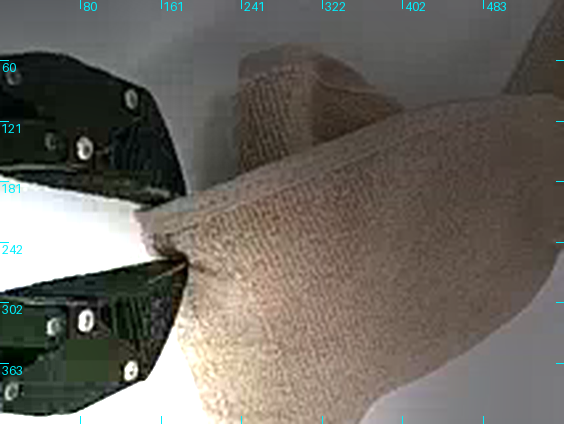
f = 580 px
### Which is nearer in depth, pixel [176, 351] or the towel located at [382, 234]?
The towel located at [382, 234]

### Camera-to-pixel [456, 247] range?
~0.220 m

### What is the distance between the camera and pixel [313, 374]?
~0.211 m

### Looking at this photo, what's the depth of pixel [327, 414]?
~0.218 m

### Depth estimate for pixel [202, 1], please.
~0.204 m

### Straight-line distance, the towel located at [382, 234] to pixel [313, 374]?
~0.058 m

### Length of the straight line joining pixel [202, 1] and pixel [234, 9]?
~0.011 m

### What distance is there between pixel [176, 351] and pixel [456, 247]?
~0.122 m

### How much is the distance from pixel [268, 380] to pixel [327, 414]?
~0.029 m

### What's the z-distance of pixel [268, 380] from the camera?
~0.210 m

